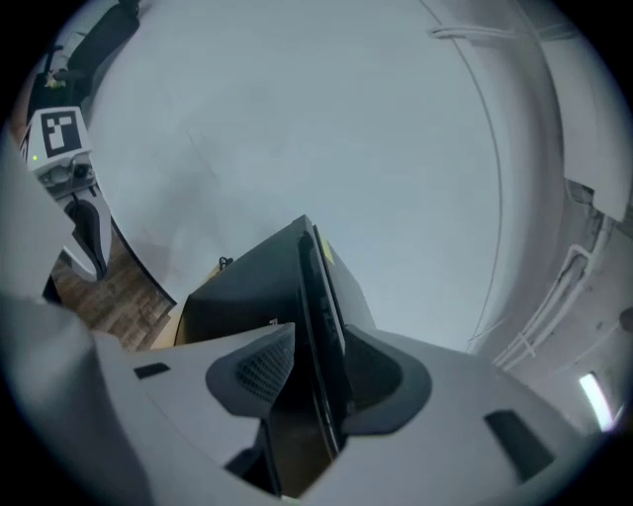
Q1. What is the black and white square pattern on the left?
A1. A fiducial marker

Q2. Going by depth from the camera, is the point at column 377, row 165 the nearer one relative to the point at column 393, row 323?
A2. Yes.

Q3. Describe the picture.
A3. A fisheye view shows a gripper with dark, textured fingers in front of a dark, boxy object, with a pale wall behind and another device carrying a square marker at the left.

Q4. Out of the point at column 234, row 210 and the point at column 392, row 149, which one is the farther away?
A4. The point at column 234, row 210.

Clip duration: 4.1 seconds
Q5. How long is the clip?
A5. The clip is 4.1 seconds long.

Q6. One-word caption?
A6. Gripper

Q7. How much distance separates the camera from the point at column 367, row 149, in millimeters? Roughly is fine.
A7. About 434 millimetres.

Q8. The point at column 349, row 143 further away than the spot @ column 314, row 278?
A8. Yes.

